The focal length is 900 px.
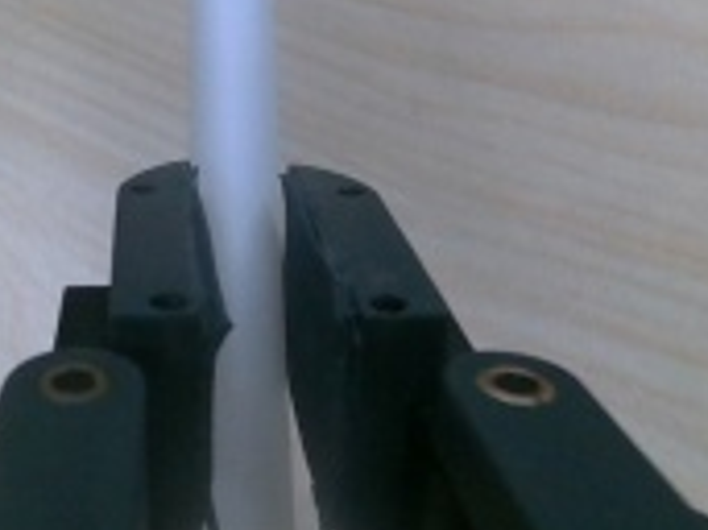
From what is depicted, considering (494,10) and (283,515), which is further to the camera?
(494,10)

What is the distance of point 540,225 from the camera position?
0.190 meters

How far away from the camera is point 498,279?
184mm

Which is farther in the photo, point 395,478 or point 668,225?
point 668,225

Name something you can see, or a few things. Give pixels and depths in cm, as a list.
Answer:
- rod [229, 2]: 10.8 cm

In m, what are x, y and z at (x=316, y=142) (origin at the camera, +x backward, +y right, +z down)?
(-0.195, -0.008, -0.026)

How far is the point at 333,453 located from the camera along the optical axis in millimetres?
83

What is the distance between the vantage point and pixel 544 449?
0.224 feet

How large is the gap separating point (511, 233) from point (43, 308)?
0.094m

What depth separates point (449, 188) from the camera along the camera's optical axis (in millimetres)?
192

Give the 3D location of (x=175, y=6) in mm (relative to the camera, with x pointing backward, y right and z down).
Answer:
(-211, -43, -63)

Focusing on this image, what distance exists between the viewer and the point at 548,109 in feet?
0.661

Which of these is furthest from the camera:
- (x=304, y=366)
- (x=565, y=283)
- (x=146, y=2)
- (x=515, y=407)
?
(x=146, y=2)

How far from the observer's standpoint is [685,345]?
0.591 feet

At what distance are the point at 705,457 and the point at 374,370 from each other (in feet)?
0.367

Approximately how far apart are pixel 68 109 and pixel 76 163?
1.5 cm

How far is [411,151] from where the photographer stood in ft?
0.641
